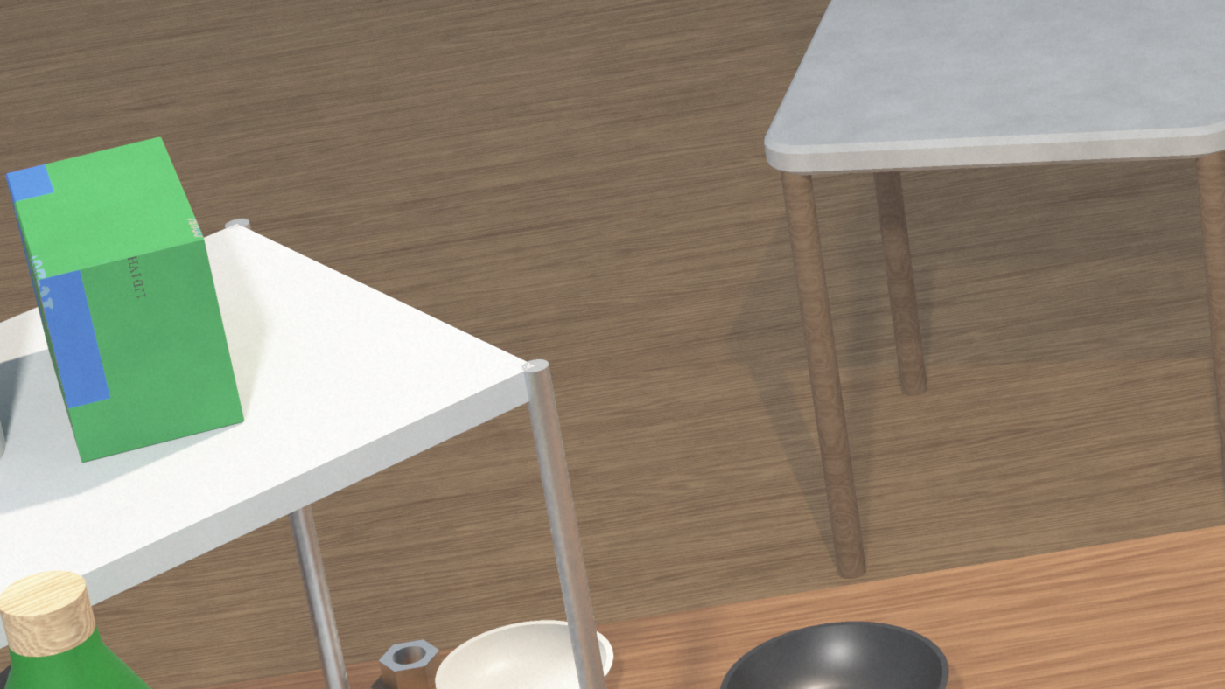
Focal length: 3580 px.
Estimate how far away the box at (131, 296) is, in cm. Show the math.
True size ~ 6.6 cm
Edges: (41, 318), (212, 277)
Size in the image = sqrt((212 - 41)**2 + (318 - 277)**2) = 176 px
Distance = focal length * true size / size in the image = 3580 * 6.6 / 176 = 134.2 cm
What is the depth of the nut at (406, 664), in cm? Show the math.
True size ~ 2.9 cm
Edges: (380, 664), (440, 664)
Size in the image = 440 - 380 = 60 px
Distance = focal length * true size / size in the image = 3580 * 2.9 / 60 = 173.0 cm
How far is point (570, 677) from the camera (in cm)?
170.4
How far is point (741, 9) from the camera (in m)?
4.916
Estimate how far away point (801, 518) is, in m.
3.599
